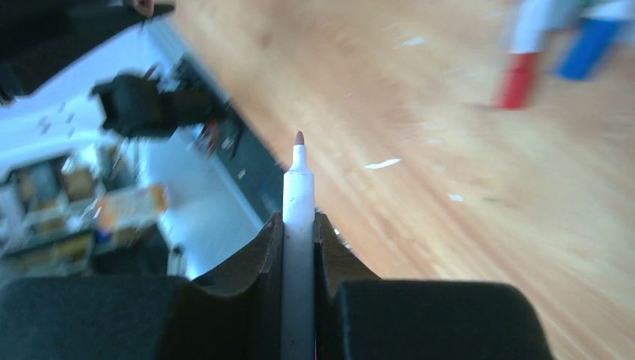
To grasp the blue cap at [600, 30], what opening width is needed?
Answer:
0.015 m
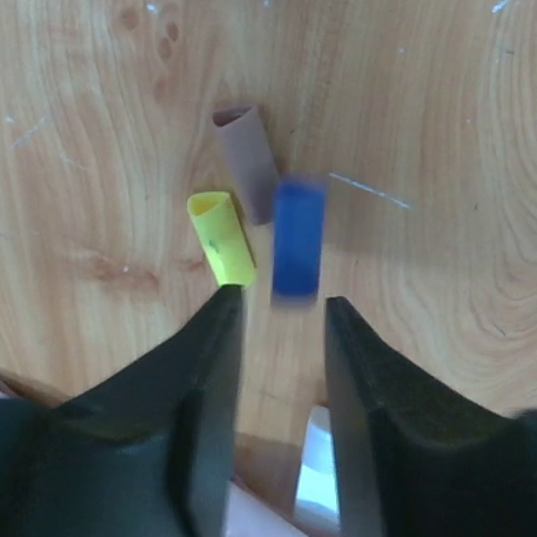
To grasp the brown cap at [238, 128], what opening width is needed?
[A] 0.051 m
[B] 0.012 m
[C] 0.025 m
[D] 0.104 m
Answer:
[B] 0.012 m
